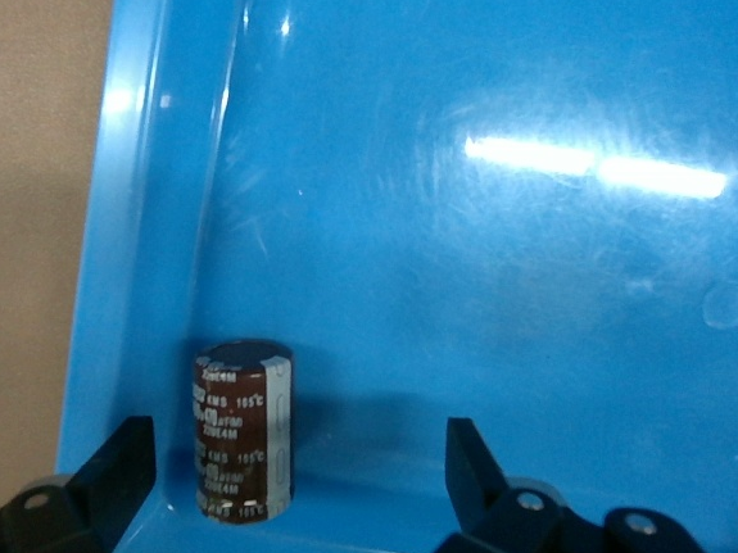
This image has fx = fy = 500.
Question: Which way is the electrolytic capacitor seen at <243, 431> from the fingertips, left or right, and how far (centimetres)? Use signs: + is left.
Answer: +1.3

